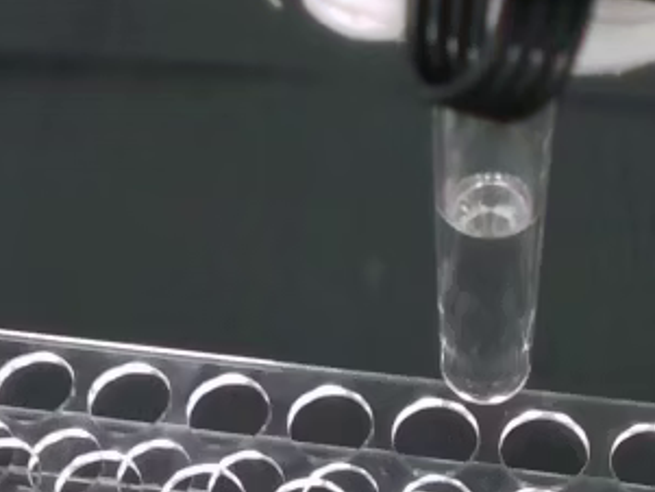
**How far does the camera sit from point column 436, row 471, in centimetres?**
36.2cm

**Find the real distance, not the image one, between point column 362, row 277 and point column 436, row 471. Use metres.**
0.076m

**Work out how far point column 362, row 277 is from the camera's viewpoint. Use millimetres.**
415mm

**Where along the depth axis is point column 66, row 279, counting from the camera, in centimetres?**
42.3cm

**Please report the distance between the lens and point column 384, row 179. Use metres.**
0.442m

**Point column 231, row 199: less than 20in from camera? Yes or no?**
yes

